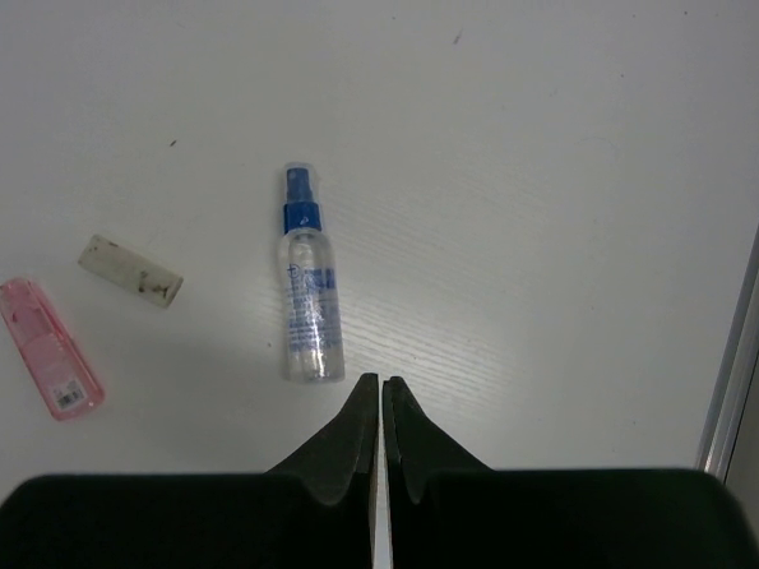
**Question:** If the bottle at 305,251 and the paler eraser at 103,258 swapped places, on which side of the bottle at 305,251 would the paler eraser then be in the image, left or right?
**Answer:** right

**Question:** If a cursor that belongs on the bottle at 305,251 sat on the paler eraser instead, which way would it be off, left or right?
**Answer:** left

